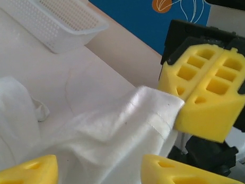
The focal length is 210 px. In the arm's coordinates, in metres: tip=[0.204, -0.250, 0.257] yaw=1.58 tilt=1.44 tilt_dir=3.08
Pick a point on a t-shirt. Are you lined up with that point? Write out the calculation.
T-shirt: pixel (86, 141)
Spot straight below the gripper: (87, 179)
Offset right in the image ~ -0.005 m
Offset up in the image ~ 0.014 m
Image right, in the arm's axes = (cos(yaw), sin(yaw)) = (cos(1.58), sin(1.58)) = (-0.009, 1.000)
Image up, in the arm's axes = (-sin(yaw), cos(yaw)) = (-1.000, -0.009)
Move = offset right * image right + offset up * image up = -0.005 * (-0.009, 1.000) + 0.014 * (-1.000, -0.009) = (-0.014, -0.005) m
New position = tip + move = (0.204, -0.250) + (-0.014, -0.005) = (0.190, -0.255) m
Distance to move = sqrt((-0.014)**2 + (-0.005)**2) = 0.015 m
Lined up (within 0.02 m)? 0.015 < 0.02, so yes
